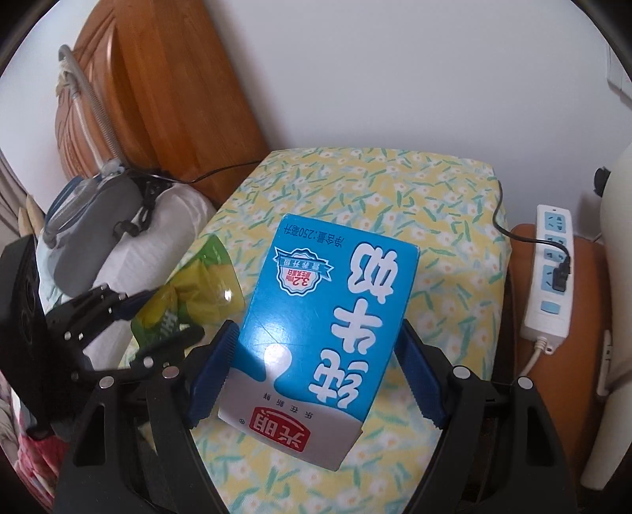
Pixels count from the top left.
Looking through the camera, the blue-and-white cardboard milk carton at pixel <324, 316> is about 92 mm away.
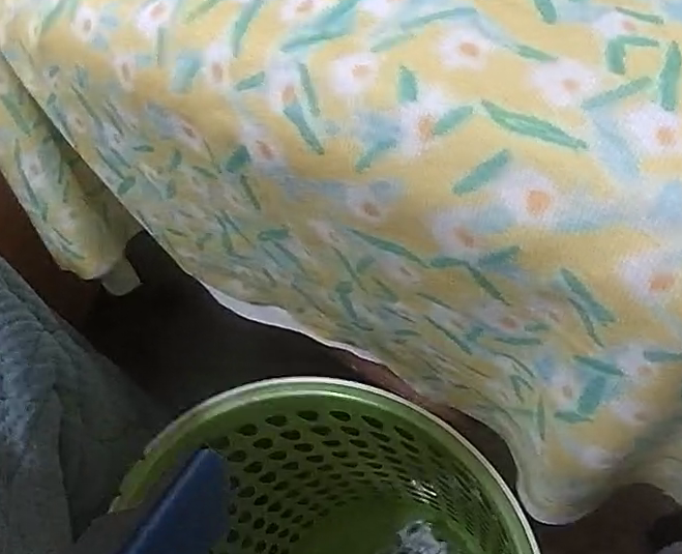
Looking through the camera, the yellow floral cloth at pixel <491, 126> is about 155 mm away.
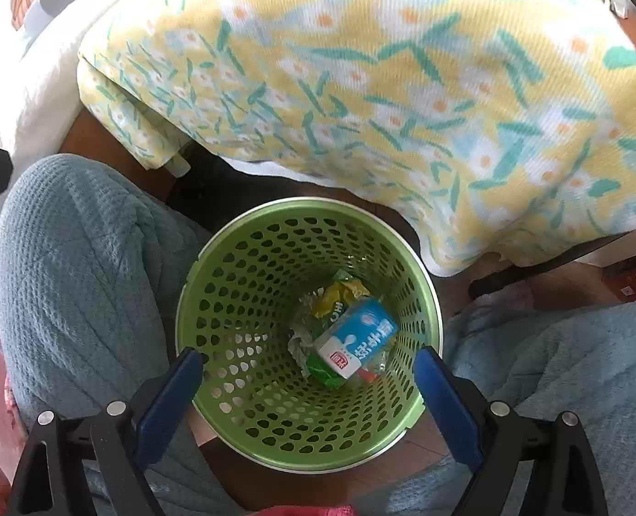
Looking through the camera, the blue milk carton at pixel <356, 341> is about 369 mm away.
